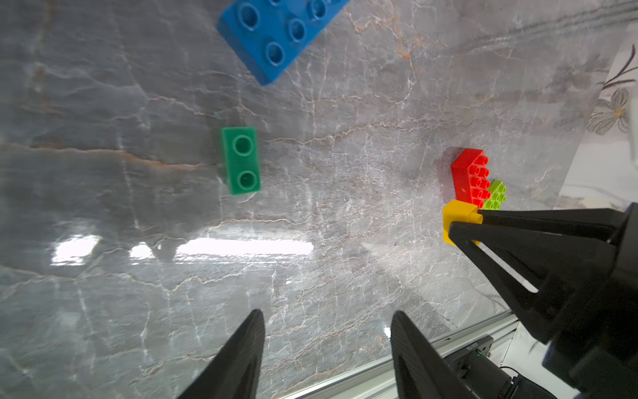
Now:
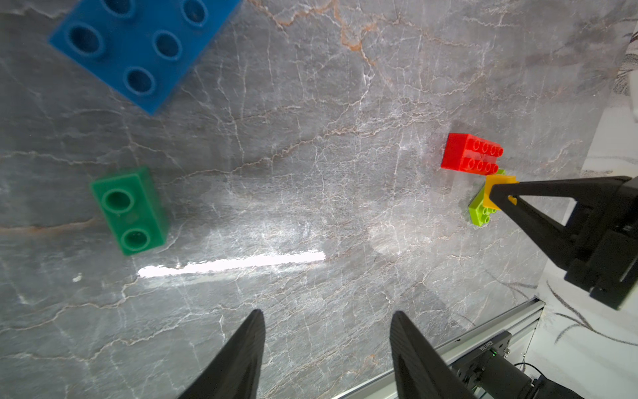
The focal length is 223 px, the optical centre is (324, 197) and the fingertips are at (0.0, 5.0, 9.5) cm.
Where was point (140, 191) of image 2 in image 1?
[254, 142]
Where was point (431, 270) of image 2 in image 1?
[436, 263]
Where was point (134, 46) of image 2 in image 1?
[273, 27]
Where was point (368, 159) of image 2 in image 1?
[402, 151]
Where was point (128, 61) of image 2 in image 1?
[269, 38]
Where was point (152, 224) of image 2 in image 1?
[257, 171]
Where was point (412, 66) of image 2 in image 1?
[443, 79]
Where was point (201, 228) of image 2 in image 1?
[274, 188]
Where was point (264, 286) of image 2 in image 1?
[310, 250]
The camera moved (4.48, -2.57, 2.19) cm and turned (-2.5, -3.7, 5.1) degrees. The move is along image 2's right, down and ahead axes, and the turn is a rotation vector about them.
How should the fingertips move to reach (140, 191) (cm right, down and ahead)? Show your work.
Match in image 1: (254, 142)
Lens distortion: small
With the camera's turn undone = (254, 142) rotated by (2.5, 3.7, -5.1) degrees = (264, 138)
Shift in x = 264 − 140 = 124 px
Pixels from centre = 264 − 324 = -60 px
Depth = (focal length × move right − pixels from centre × move ahead) / shift = (223 × 4.48 − (-60) × 2.19) / 124 = (999.04 − (-131.4)) / 124 = 1130.44 / 124 = 9.1 cm
Right of the camera = (x − centre x) × depth / focal length = (140 − 324) × 9.1 / 223 = -7.5 cm
Down from the camera = (y − centre y) × depth / focal length = (191 − 197) × 9.1 / 223 = -0.2 cm
Offset = (right, down, depth) − fingertips = (-7.5, -0.2, 9.1) − (0.0, 5.0, 9.5) = (-7.5, -5.2, -0.4) cm
Between the fingers? no
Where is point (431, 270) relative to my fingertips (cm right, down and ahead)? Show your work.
Match in image 1: (436, 263)
Lens distortion: small
With the camera's turn undone = (436, 263) rotated by (2.5, 3.7, -5.1) degrees = (458, 244)
Shift in x = 458 − 431 = 27 px
Pixels from centre = 458 − 324 = 134 px
Depth = (focal length × move right − pixels from centre × move ahead) / shift = (223 × 4.48 − 134 × 2.19) / 27 = (999.04 − 293.46) / 27 = 705.58 / 27 = 26.1 cm
Right of the camera ≈ 12.6 cm
Down from the camera ≈ 7.9 cm
Offset = (right, down, depth) − fingertips = (12.6, 7.9, 26.1) − (0.0, 5.0, 9.5) = (12.6, 2.9, 16.6) cm
Between the fingers? no
